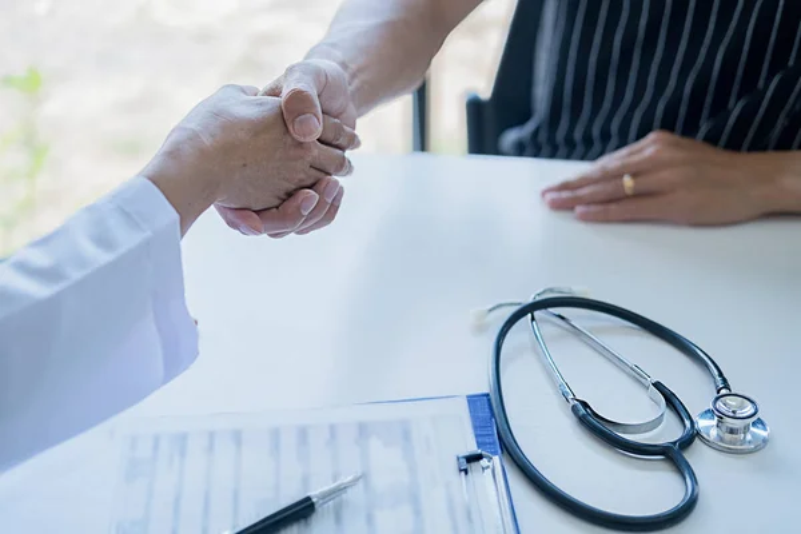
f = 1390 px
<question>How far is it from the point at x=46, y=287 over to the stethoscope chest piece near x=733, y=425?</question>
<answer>They're about 17.0 inches apart.</answer>
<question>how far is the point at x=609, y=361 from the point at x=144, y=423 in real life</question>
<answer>About 12.3 inches.</answer>
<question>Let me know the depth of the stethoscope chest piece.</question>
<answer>About 34.2 inches.</answer>
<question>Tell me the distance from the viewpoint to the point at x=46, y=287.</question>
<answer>I'd estimate 33.0 inches.</answer>
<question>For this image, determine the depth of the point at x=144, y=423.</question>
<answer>Approximately 34.8 inches.</answer>
